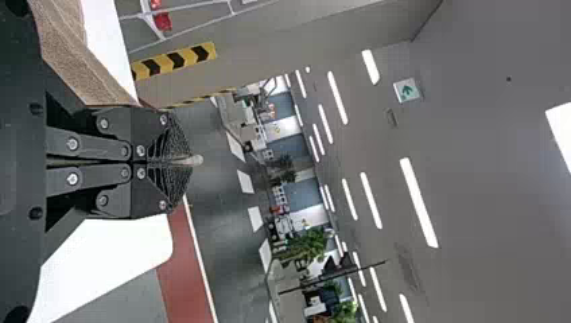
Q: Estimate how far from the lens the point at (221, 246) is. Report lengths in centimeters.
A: 383.5 centimeters
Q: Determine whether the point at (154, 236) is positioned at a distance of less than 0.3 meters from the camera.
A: No
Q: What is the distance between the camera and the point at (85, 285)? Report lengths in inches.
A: 12.7 inches
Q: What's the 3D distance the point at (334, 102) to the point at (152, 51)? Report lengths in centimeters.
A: 549.1 centimeters
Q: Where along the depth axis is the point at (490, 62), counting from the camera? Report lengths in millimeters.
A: 2093 millimeters
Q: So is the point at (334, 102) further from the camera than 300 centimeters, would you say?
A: Yes
